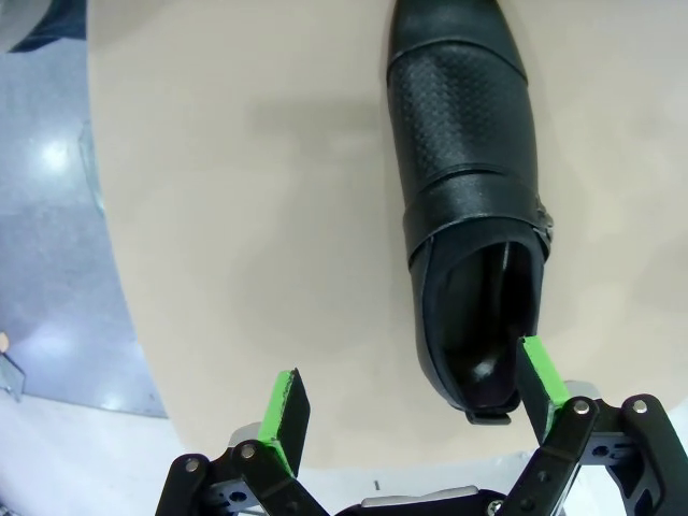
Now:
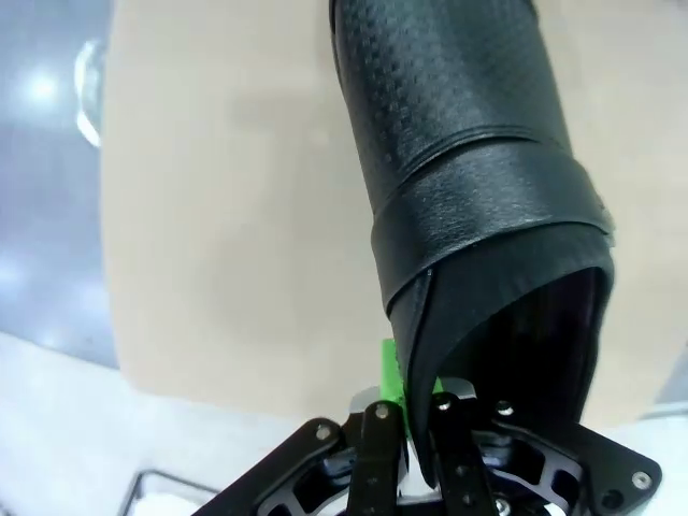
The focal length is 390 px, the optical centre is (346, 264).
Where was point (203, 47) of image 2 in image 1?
[178, 162]
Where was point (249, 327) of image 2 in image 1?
hidden
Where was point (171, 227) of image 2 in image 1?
[193, 326]
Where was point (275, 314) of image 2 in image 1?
[304, 384]
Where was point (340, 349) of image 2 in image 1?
[369, 404]
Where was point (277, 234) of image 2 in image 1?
[290, 318]
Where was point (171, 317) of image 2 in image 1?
[212, 399]
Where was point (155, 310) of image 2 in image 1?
[196, 395]
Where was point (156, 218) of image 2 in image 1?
[178, 320]
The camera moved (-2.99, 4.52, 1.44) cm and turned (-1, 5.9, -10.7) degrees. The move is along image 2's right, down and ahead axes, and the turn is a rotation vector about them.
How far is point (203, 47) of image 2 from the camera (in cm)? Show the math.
Match in image 1: (178, 162)
Lens distortion: too large to triangulate
Depth by eye ≈ 21.4 cm
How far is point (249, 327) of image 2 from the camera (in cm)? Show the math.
Match in image 1: hidden, so can't triangulate
Depth by eye ≈ 29.8 cm
